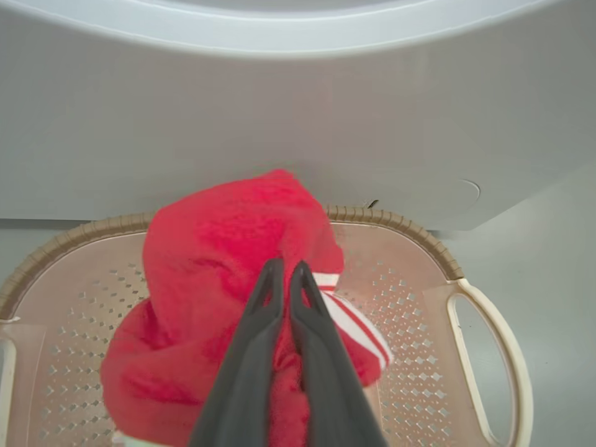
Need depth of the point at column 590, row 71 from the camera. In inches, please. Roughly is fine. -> I'd estimate 6 inches.
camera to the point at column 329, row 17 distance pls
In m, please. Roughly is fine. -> I'd estimate 0.13 meters.
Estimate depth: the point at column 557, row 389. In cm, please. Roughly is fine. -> Depth: 34 centimeters.
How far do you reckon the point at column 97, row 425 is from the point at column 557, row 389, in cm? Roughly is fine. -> That's roughly 46 centimeters.
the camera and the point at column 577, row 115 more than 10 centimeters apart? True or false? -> True.
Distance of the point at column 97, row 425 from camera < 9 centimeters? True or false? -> False.
